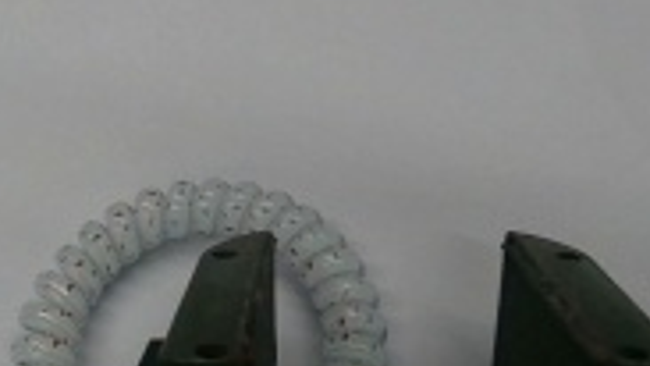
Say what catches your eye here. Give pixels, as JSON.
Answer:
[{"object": "coiled hair tie", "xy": [108, 261]}]

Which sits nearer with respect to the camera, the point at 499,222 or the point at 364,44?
the point at 499,222

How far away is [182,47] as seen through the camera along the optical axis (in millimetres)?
142

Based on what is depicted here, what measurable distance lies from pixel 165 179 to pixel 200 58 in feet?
0.09

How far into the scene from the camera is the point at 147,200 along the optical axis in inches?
4.72

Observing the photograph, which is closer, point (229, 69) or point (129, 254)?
point (129, 254)

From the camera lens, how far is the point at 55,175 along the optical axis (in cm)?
12.7

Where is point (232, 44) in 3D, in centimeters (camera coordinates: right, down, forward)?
(-1.7, -2.5, 14.3)

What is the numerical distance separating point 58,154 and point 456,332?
71 millimetres

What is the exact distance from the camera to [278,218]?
0.12 meters

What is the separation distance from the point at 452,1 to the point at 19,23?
0.263 feet

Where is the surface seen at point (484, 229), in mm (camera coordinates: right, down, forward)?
(25, 7, 121)

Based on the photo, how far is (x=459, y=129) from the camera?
0.13m

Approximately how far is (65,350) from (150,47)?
0.193 feet

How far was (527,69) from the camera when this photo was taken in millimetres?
140

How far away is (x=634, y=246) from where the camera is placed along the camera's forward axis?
0.12 meters

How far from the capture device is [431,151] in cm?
13.0
